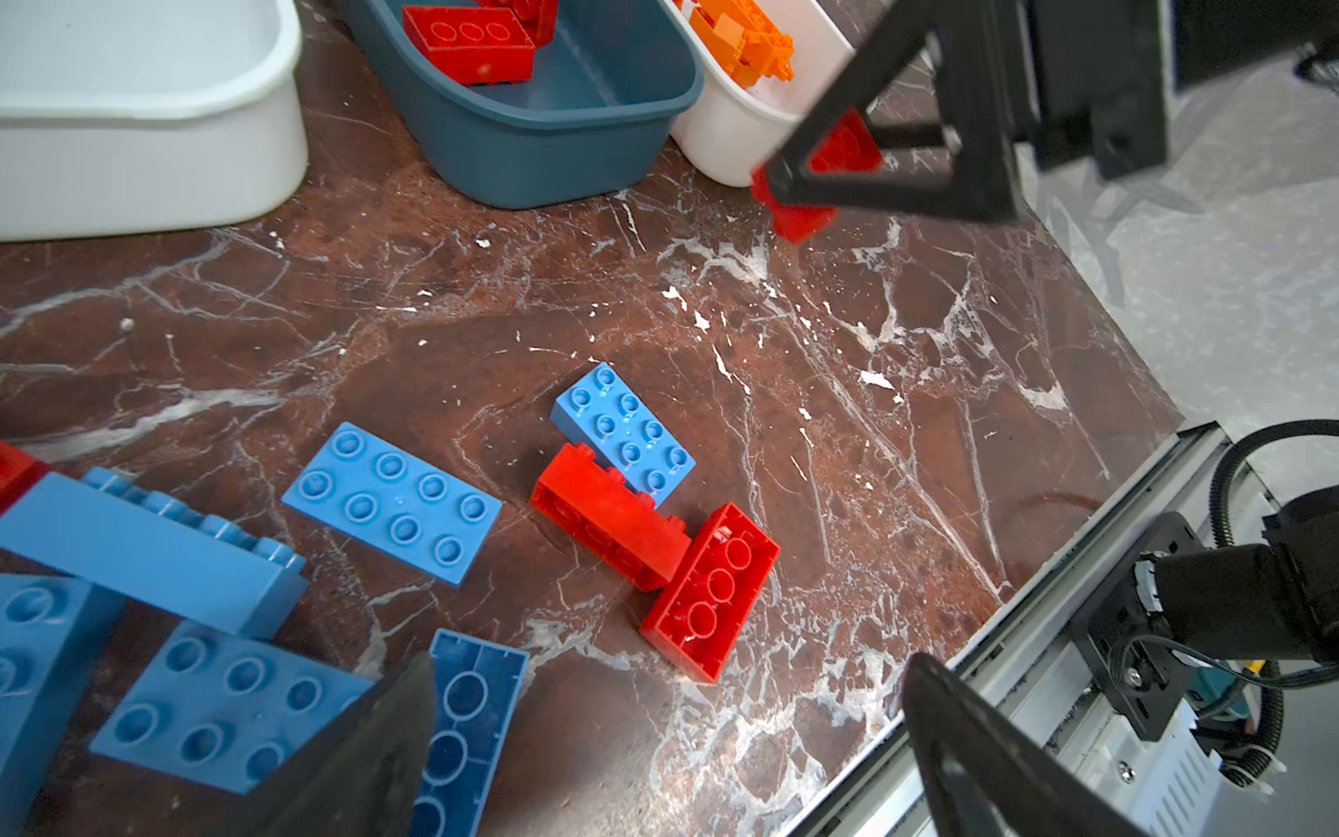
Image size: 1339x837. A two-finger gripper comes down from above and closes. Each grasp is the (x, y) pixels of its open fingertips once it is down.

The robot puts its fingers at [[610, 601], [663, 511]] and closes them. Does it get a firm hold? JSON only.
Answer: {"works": true}

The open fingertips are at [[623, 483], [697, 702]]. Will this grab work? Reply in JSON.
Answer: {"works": false, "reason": "blocked"}

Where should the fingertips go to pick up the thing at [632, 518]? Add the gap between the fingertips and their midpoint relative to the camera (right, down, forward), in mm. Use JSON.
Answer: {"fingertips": [[610, 637], [707, 483]], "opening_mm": 81, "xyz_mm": [-2, 57, 211]}

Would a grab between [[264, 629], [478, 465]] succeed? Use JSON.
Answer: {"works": false, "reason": "blocked"}

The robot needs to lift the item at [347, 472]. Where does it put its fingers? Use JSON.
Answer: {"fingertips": [[355, 585], [446, 450]]}

